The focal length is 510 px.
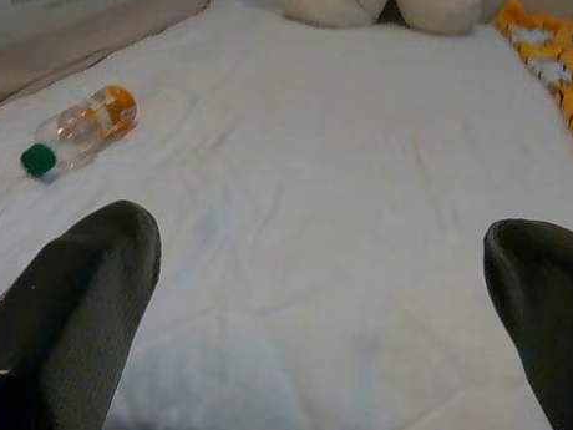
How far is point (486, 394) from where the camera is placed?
351 millimetres

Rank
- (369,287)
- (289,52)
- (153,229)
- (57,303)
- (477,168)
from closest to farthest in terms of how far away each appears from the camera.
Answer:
(57,303), (153,229), (369,287), (477,168), (289,52)

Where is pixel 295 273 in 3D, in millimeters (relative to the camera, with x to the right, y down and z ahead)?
(8, 49, 430)

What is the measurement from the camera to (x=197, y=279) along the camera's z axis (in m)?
0.418

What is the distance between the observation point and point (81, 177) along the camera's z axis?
0.541 meters

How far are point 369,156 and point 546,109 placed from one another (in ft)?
1.145

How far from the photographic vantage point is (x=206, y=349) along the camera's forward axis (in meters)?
0.371

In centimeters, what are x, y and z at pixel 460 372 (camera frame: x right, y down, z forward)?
(12.2, 11.0, 36.2)

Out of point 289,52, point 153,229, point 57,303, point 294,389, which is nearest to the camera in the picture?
point 57,303

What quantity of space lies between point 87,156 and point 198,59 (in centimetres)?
39.3

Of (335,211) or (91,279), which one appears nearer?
(91,279)

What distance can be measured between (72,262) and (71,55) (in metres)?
0.890

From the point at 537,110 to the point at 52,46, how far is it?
782mm

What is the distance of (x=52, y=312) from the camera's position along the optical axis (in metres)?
0.063

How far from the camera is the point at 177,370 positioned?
36.2 centimetres

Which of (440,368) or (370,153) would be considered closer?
(440,368)

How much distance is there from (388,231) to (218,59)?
55.1 cm

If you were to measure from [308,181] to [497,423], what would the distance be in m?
0.300

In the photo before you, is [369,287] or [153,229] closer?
[153,229]

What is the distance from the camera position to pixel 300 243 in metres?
0.464

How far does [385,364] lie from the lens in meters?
0.365

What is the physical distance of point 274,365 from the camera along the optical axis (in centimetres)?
36.4

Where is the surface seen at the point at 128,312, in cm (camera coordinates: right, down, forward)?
(-2.8, 1.7, 9.0)
